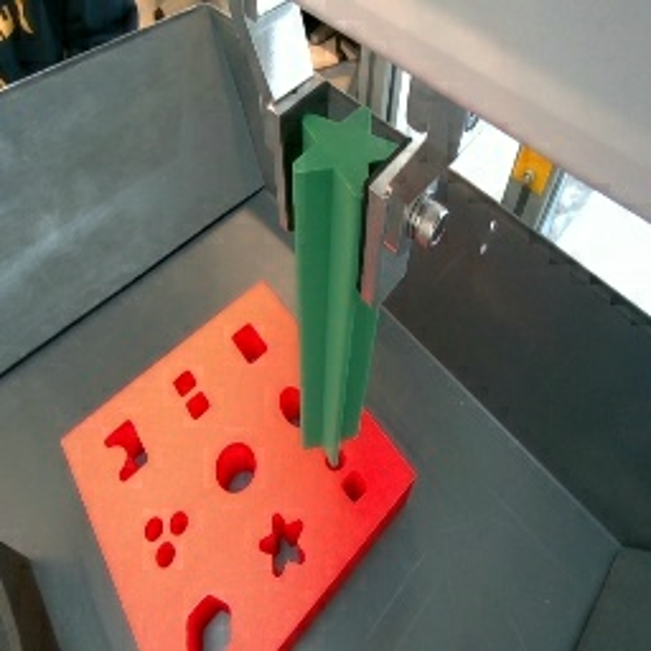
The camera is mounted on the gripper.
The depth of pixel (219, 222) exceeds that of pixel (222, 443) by 208 millimeters.
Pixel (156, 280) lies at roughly 515 millimeters from the camera.
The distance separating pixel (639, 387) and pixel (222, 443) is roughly 341 millimeters.
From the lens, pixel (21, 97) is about 452 millimeters away.
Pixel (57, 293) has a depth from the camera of 471 millimeters.
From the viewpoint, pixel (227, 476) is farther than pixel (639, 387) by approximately 74 millimeters.
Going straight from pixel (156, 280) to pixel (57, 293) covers 112 millimeters.
